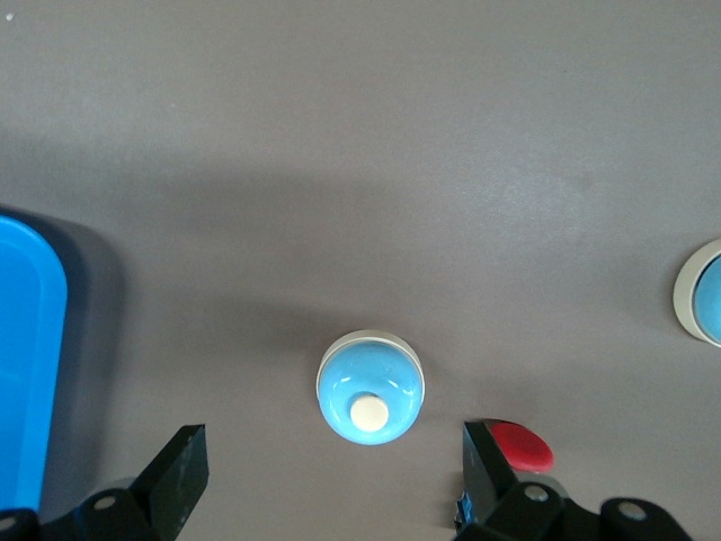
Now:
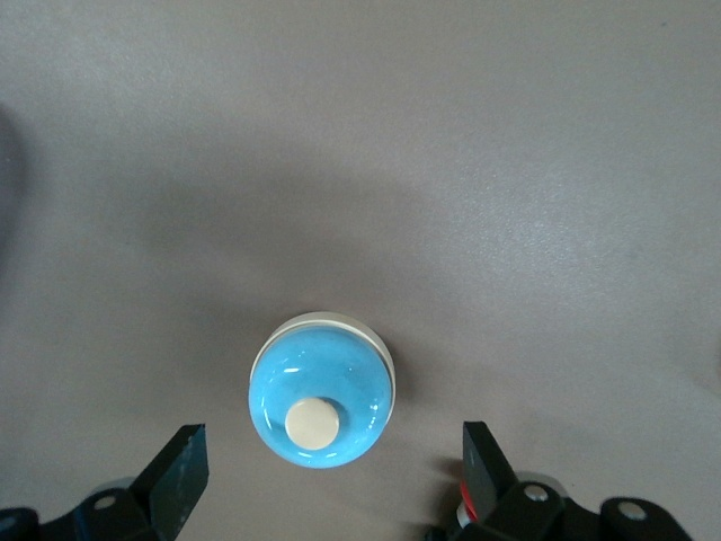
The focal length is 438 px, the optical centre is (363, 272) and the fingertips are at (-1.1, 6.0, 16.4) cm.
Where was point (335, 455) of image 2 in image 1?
[388, 433]
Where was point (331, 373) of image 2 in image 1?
[374, 376]
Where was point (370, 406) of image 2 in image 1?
[407, 393]
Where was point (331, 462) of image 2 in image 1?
[387, 438]
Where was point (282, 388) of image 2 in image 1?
[342, 391]
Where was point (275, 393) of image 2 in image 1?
[339, 396]
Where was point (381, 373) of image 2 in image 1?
[410, 368]
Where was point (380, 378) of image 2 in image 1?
[410, 371]
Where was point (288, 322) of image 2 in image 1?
[337, 343]
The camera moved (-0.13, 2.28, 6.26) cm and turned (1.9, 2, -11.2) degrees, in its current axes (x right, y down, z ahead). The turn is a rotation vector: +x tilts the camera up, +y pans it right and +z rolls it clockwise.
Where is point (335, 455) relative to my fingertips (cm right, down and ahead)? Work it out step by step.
In image 1: (388, 433)
Lens distortion: small
Without the rotation = (388, 433) rotated by (-1.9, -2, 11.2) degrees = (339, 450)
Disparity in y = 450 - 455 = -5 px, too small to triangulate
Estimated depth ≈ 16.3 cm
Right of the camera = (x - centre x) × depth / focal length = (335 - 363) × 16.3 / 438 = -1.0 cm
Down from the camera = (y - centre y) × depth / focal length = (455 - 272) × 16.3 / 438 = 6.8 cm
Offset = (right, down, depth) - fingertips = (-1.0, 6.8, 16.3) - (-1.1, 6.0, 16.4) = (0.1, 0.8, -0.1) cm
Between the fingers? yes
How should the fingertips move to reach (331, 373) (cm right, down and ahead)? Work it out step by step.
In image 1: (374, 376)
Lens distortion: small
Without the rotation = (374, 376) rotated by (-1.9, -2, 11.2) degrees = (337, 390)
Disparity in y = 390 - 373 = 17 px
Pixels from centre = 390 - 272 = 118 px
Depth = (focal length × move down - pixels from centre × move ahead) / disparity = (438 × 2.28 - 118 × 6.26) / 17 = (998.64 - 738.68) / 17 = 259.96 / 17 = 15.3 cm
Right of the camera = (x - centre x) × depth / focal length = (331 - 363) × 15.3 / 438 = -1.1 cm
Down from the camera = (y - centre y) × depth / focal length = (373 - 272) × 15.3 / 438 = 3.5 cm
Offset = (right, down, depth) - fingertips = (-1.1, 3.5, 15.3) - (-1.1, 6.0, 16.4) = (0.0, -2.5, -1.1) cm
Between the fingers? no
